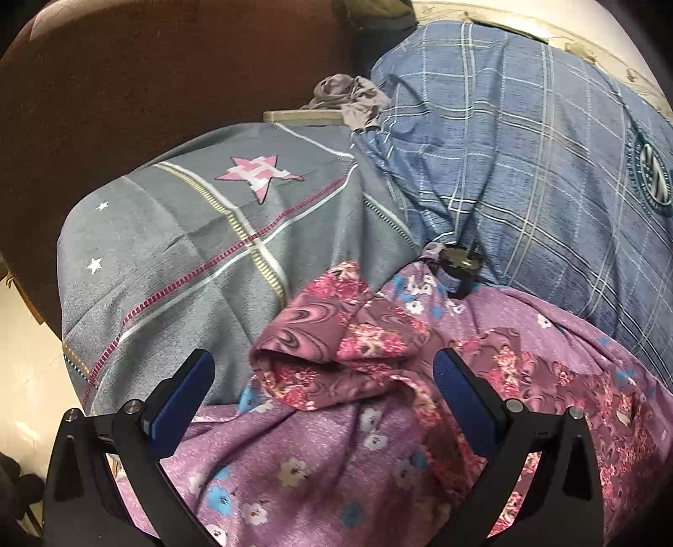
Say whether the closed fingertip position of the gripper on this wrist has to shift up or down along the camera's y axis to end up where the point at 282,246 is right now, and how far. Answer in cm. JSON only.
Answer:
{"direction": "up", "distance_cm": 6.2}

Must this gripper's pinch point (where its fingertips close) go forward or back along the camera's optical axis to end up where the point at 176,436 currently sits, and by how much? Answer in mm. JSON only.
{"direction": "back", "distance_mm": 66}

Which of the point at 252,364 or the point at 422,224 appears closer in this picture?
the point at 252,364

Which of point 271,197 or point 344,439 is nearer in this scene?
point 344,439

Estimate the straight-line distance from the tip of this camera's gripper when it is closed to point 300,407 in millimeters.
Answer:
67

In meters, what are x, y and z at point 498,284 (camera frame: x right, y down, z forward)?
(0.251, 0.013, 0.311)

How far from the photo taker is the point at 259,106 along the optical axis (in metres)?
0.393

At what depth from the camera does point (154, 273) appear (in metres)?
0.172

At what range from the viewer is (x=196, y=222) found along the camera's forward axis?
0.693ft

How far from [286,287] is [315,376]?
0.084 m

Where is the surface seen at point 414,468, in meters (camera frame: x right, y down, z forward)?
(0.066, 0.140, 0.141)

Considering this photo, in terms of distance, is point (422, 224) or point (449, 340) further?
point (422, 224)

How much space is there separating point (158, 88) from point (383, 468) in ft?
1.707

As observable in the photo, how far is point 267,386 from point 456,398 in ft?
0.426

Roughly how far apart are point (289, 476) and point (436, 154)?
1.345ft

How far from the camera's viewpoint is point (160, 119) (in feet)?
0.936

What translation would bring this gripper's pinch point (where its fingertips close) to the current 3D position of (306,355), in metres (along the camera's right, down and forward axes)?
(-0.010, 0.015, 0.025)

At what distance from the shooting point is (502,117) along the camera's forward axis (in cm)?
25.3

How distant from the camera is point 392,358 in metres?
0.162

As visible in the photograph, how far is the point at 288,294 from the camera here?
8.73 inches

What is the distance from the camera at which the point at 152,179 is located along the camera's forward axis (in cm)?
24.3

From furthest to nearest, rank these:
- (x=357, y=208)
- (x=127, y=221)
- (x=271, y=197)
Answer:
(x=357, y=208) > (x=271, y=197) > (x=127, y=221)

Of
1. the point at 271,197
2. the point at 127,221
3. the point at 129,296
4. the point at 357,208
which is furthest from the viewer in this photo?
the point at 357,208

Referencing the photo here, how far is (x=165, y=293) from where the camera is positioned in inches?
6.72

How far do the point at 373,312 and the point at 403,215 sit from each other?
0.617 ft

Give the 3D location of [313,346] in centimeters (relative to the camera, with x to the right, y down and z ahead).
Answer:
(-0.6, 4.4, 15.9)

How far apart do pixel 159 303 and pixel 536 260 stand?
425 millimetres
